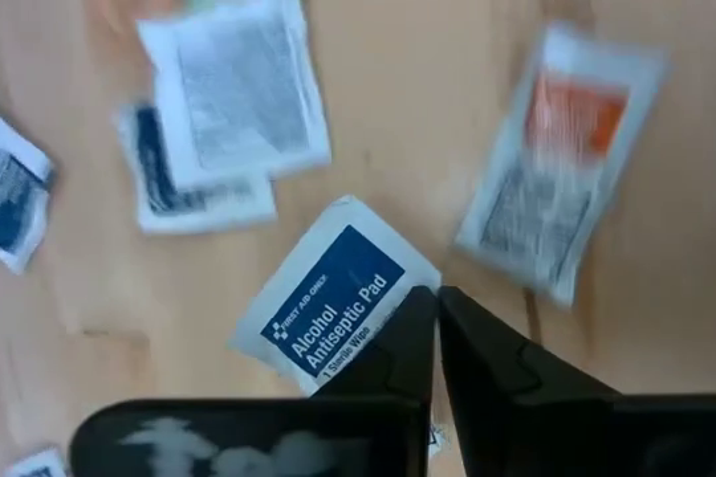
I'm curious how long the orange-printed packet at x=584, y=98 is.
Answer: Approximately 0.061m.
The orange-printed packet at x=584, y=98 — how wide is it in reality?
Answer: Approximately 0.031m.
Depth reading at the orange-printed packet at x=584, y=98?
Answer: Approximately 0.105m.
